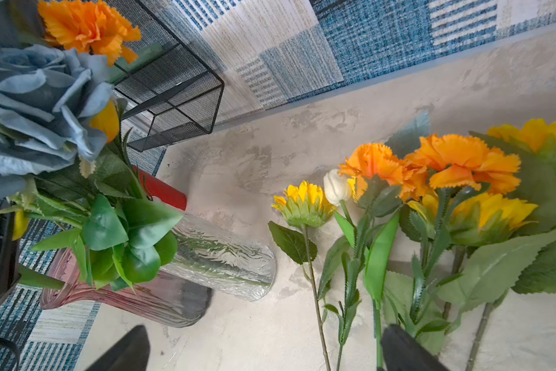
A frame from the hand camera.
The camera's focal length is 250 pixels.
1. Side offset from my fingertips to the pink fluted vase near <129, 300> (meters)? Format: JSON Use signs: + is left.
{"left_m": 0.196}
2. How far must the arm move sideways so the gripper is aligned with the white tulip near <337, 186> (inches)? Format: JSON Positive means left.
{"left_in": -3.5}
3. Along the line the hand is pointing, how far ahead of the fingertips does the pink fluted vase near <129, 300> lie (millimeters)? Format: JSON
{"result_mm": 194}
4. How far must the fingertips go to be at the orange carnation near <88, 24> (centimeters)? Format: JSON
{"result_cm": 24.9}
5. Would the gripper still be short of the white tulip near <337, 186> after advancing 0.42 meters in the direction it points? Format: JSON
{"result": false}
